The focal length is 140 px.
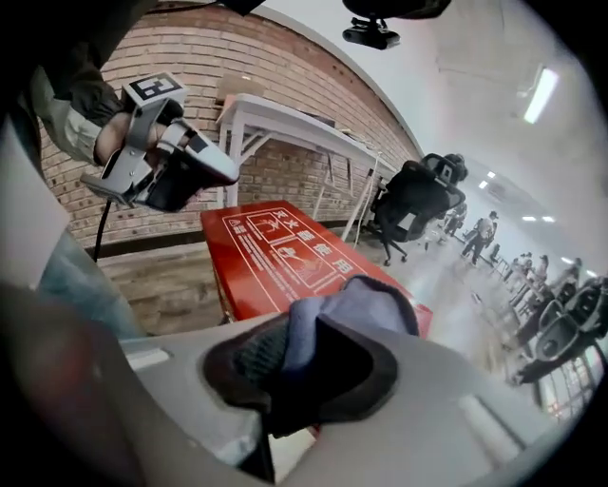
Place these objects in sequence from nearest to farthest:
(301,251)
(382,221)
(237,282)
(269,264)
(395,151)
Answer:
(237,282) < (269,264) < (301,251) < (382,221) < (395,151)

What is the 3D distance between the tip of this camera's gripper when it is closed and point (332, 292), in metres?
0.057

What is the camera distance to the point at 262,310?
0.120 metres

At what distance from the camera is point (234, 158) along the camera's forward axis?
350 mm

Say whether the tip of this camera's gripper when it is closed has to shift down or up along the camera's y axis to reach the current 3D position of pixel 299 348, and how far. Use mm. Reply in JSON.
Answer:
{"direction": "down", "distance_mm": 24}

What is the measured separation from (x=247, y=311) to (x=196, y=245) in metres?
1.028

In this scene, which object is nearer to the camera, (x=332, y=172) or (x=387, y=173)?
(x=332, y=172)

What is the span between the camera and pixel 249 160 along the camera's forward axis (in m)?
0.794

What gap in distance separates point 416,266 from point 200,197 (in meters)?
2.188

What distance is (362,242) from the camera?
156.5cm

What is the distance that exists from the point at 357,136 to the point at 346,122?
21.24 inches

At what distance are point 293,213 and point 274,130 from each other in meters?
0.295

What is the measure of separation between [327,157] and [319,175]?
0.543 ft

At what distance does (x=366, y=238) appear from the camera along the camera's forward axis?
5.543 feet

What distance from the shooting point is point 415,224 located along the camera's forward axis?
3.419ft

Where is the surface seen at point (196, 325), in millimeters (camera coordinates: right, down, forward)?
(-477, 366, 486)

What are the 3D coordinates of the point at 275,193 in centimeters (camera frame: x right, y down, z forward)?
(-22.5, -37.0, 103.9)

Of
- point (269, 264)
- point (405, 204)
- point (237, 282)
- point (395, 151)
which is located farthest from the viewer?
point (395, 151)

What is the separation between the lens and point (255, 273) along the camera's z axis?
5.93 inches

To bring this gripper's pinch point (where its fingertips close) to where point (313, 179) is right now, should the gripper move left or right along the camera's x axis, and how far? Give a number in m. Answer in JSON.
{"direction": "right", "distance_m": 0.085}

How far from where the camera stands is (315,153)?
101.4cm

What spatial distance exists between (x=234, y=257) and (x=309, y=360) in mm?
135

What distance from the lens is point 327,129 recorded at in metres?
0.329

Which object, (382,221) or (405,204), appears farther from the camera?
(382,221)

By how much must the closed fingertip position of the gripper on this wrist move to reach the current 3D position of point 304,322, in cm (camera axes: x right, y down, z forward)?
(0.7, 0.7, -0.8)

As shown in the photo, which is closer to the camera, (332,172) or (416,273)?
(332,172)

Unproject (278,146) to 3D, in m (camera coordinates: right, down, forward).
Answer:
(-0.172, -0.638, 0.835)
